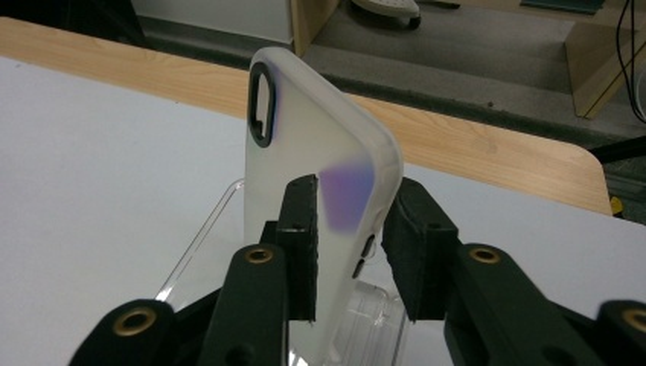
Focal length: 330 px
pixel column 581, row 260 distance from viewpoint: 0.22 m
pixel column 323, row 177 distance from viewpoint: 0.11 m
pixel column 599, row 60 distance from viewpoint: 1.21 m
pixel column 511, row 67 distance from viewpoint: 1.41 m
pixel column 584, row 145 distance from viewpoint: 1.14 m
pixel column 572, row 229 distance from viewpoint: 0.23 m
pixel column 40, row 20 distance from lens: 1.16 m
